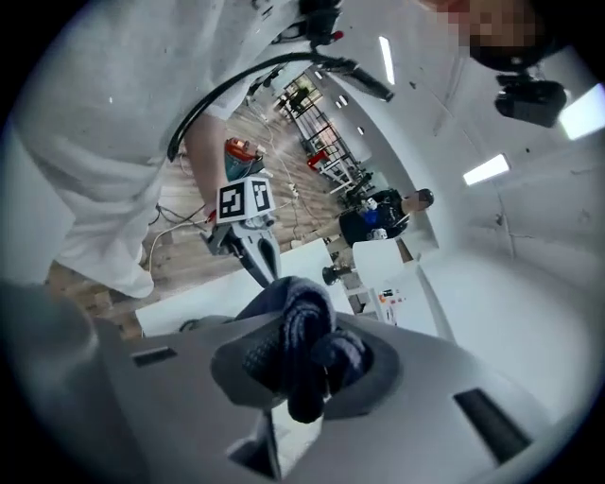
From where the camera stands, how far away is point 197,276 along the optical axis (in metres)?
0.865

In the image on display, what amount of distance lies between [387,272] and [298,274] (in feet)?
1.197

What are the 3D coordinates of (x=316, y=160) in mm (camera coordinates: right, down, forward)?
(212, -1993, 3244)

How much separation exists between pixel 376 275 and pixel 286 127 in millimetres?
4245

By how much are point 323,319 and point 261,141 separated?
278.4cm

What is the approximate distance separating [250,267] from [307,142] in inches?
173.07

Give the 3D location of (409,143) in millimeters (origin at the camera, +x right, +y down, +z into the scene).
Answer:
(2595, -2487, 2743)

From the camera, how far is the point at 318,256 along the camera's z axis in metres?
0.743

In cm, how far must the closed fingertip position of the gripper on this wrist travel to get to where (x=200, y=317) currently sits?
29.0

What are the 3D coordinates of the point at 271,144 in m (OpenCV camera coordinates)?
(-0.664, -1.798, 2.313)

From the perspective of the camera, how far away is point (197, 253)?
913mm

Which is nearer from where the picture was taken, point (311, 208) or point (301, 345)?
point (301, 345)

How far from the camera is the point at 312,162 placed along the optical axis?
3.289m

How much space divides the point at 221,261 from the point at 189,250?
263mm

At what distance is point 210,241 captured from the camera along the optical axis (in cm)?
23.8

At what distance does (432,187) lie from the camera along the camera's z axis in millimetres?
2675

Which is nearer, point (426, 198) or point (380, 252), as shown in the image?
point (380, 252)

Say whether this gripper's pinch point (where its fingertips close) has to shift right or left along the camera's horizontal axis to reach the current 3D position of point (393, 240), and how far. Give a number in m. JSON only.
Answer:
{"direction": "right", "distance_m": 0.361}

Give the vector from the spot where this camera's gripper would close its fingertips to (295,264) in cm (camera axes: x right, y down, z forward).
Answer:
(-4.3, 4.3, 47.2)

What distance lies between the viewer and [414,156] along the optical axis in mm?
2774

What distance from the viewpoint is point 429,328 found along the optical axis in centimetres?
136.2

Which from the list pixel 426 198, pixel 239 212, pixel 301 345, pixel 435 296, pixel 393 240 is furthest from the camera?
pixel 435 296

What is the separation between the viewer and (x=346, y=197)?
14.387 feet

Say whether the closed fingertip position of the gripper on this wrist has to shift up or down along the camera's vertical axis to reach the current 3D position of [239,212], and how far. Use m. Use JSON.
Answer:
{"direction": "up", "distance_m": 0.097}

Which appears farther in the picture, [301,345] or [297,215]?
[297,215]

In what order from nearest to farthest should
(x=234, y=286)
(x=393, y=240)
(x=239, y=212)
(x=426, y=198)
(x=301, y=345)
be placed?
(x=301, y=345) < (x=239, y=212) < (x=234, y=286) < (x=393, y=240) < (x=426, y=198)

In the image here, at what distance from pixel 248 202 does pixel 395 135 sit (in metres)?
4.546
